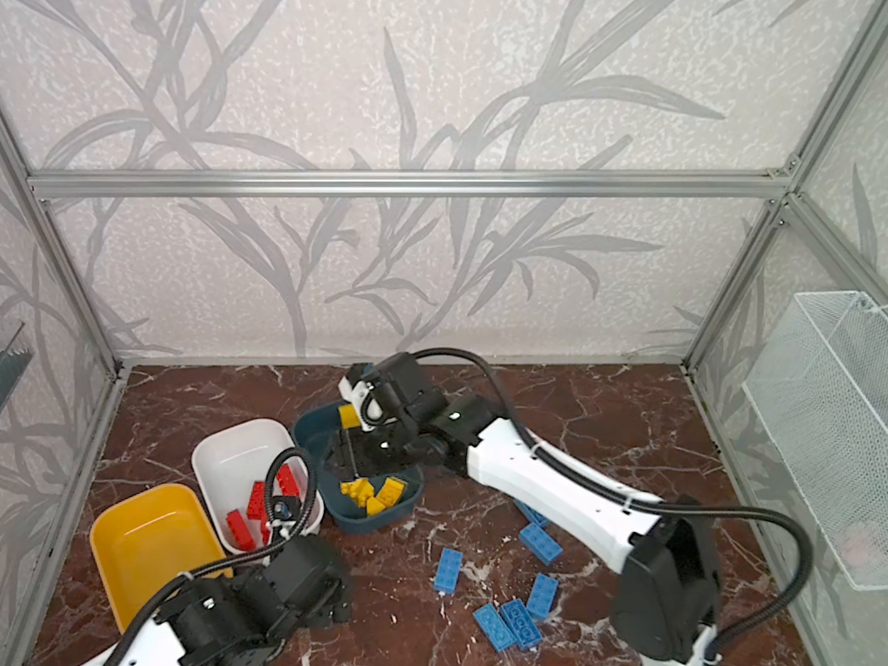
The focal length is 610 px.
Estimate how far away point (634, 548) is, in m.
0.51
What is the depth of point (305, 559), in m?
0.56
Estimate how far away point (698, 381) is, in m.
1.27
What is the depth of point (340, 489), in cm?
98.1
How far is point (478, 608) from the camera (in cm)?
90.2
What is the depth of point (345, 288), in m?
1.14
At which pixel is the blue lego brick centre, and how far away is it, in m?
(452, 560), 0.940 m
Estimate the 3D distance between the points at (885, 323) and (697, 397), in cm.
47.2
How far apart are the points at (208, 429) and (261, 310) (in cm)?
24.8
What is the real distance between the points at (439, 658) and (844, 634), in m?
0.59
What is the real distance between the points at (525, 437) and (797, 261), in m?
0.71
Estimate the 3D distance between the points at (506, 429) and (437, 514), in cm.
42.7
